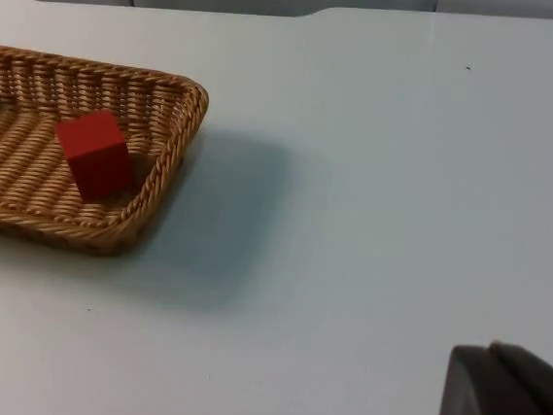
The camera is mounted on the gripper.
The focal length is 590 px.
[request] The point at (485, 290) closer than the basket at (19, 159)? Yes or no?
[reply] yes
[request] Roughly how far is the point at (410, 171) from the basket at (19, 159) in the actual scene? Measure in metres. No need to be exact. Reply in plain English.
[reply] The distance is about 0.37 meters.
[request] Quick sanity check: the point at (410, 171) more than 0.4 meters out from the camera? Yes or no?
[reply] yes
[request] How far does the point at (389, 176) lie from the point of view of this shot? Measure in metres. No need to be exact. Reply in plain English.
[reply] About 0.55 meters from the camera.
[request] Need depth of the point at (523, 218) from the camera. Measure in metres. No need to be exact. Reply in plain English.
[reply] Approximately 0.52 meters.
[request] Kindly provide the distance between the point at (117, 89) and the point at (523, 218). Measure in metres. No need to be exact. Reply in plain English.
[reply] Best guess: 0.39 meters.
